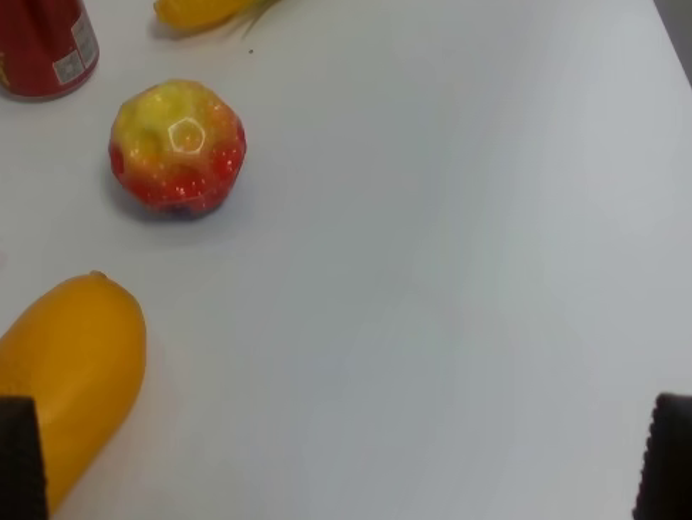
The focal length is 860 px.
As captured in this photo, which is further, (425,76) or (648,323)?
(425,76)

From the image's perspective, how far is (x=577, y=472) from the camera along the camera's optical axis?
36.9 centimetres

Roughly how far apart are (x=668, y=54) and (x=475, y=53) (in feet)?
0.375

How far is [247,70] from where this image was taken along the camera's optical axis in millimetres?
515

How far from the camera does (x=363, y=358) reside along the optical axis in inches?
15.73

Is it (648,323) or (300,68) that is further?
(300,68)

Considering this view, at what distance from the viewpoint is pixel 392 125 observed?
1.598 feet

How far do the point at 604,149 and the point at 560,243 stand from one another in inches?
2.86

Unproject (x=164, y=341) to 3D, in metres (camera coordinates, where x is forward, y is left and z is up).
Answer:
(0.404, 0.085, -0.038)

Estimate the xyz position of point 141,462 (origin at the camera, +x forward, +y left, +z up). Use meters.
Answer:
(0.369, 0.087, -0.086)

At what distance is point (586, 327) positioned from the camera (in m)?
0.410

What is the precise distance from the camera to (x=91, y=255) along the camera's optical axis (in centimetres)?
43.4

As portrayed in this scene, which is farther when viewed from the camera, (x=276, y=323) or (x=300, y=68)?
(x=300, y=68)

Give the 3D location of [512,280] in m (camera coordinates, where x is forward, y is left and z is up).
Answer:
(0.425, -0.081, -0.010)

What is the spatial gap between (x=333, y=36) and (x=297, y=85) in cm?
4.9

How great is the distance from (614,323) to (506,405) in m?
0.070

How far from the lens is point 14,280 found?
0.424 meters

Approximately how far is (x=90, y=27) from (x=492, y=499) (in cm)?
34.4

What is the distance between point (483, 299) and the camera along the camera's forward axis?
0.419 meters

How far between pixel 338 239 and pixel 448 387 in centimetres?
9.7

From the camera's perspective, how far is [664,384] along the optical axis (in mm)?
392
